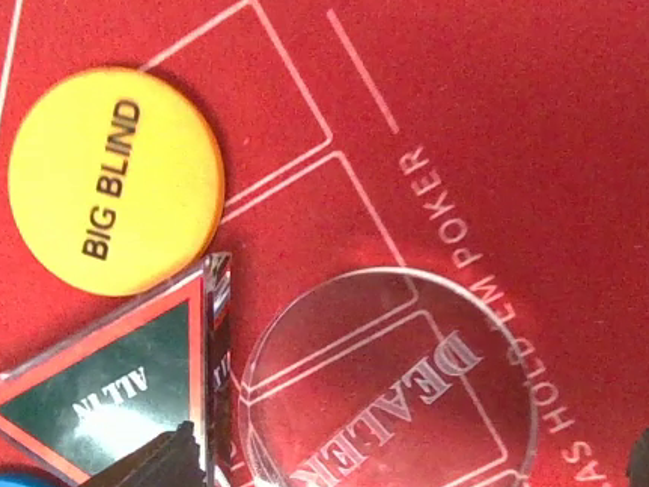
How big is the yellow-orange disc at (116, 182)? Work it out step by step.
Real size ≈ 4.8 cm
Opposite edges: (52, 87), (175, 271)
Size in pixels = √((175 − 52)² + (271 − 87)²) = 221 px
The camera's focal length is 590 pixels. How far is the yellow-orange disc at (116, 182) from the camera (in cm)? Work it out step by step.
Depth = focal length × real size ÷ size in pixels = 590 × 4.8 ÷ 221 = 12.8 cm
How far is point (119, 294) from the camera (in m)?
0.128
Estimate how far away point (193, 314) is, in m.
0.119
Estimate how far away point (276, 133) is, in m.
0.124
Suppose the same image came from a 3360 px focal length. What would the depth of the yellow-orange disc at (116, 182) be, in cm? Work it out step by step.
Depth = focal length × real size ÷ size in pixels = 3360 × 4.8 ÷ 221 = 73.0 cm
